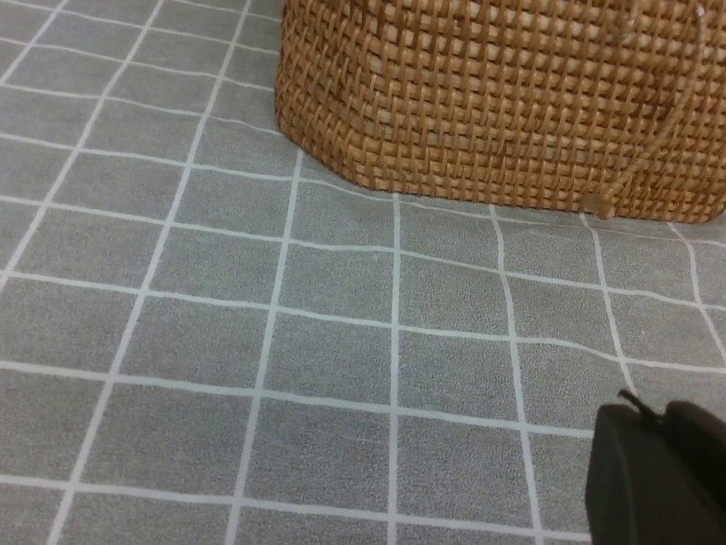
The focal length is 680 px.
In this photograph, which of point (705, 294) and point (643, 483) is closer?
point (643, 483)

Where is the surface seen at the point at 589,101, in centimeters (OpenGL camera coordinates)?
(10.1, 7.6, -30.2)

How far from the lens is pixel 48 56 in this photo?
14.43 inches

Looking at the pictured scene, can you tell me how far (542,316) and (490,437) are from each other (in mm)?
70

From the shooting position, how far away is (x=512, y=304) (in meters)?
0.29

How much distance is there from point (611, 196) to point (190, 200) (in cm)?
19.6

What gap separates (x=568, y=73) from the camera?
0.960 feet

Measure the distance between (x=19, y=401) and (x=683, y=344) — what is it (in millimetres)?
261

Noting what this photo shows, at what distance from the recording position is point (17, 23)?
384mm

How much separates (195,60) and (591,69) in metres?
0.22

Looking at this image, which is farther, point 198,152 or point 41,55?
point 41,55

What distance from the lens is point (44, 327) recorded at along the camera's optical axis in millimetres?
247

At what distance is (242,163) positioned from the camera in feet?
1.09

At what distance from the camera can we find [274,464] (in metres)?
0.23

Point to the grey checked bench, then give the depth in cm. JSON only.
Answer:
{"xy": [200, 341], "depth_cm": 25.4}

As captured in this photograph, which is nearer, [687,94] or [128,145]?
[687,94]

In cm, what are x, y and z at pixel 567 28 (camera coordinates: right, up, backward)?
(8.4, 10.0, -27.9)

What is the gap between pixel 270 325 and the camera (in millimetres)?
265
